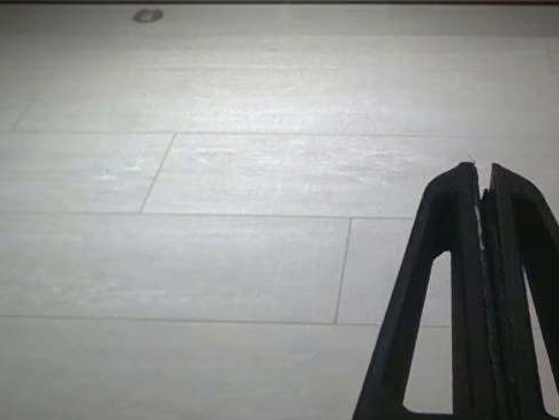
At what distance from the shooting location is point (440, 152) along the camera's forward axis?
3.814ft

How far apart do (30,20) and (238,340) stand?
3.250 feet

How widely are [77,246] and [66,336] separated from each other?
16.2cm

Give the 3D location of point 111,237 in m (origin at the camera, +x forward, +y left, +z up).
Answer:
(1.129, 0.231, -0.038)

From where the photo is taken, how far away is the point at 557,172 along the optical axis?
110.2 centimetres

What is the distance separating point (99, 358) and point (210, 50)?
0.715 m

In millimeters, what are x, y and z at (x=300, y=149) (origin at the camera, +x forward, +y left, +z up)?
(1221, -40, 98)

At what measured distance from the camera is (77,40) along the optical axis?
1.563m

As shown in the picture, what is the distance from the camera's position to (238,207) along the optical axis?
1141mm

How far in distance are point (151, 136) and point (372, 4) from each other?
563mm

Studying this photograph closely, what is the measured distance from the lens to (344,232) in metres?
1.069

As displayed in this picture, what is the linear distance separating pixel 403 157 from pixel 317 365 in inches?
16.03

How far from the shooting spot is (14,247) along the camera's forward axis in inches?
44.97

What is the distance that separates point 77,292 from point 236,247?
216mm

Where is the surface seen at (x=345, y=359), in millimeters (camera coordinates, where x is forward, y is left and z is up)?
(909, -83, -180)

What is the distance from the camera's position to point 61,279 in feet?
3.547

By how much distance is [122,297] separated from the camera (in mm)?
1041

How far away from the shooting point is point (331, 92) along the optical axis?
1332 millimetres
